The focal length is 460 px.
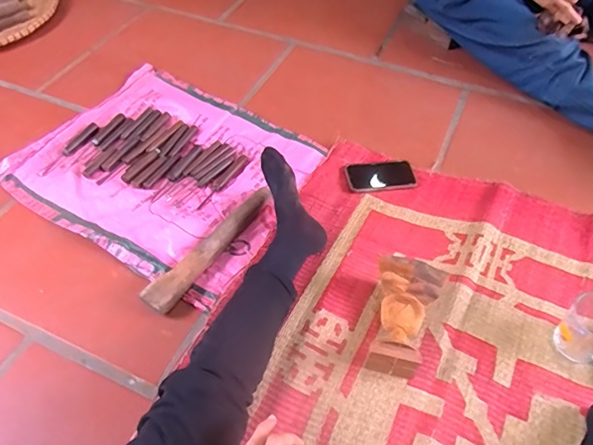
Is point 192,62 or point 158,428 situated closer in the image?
point 158,428

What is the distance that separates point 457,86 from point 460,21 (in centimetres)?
16.7

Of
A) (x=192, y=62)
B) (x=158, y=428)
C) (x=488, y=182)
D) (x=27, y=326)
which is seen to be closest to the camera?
(x=158, y=428)

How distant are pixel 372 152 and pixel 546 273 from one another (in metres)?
0.431

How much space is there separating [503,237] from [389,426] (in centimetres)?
43.7

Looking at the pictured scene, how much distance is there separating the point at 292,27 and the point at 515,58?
0.674 m

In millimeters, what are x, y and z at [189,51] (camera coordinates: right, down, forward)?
(-313, -503, 1357)

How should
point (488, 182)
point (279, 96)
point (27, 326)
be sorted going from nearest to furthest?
point (27, 326) < point (488, 182) < point (279, 96)

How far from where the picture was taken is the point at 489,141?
1.062 metres

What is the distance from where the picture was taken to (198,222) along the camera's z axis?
2.999ft

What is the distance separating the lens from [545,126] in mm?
1090

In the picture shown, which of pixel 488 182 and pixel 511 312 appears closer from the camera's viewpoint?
pixel 511 312

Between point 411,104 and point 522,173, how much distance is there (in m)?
0.317

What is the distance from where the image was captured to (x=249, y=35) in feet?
4.660

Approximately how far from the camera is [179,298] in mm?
822

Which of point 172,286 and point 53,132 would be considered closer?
point 172,286

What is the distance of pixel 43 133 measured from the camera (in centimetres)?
107.0

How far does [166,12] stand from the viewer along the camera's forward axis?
1420 millimetres

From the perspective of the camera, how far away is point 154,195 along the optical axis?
0.970m

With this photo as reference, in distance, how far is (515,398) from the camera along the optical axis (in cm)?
72.4

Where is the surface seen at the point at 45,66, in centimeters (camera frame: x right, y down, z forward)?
(-74.4, -46.1, 137.2)

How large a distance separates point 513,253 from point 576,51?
20.90 inches

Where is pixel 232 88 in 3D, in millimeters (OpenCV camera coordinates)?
(-191, -397, 1371)
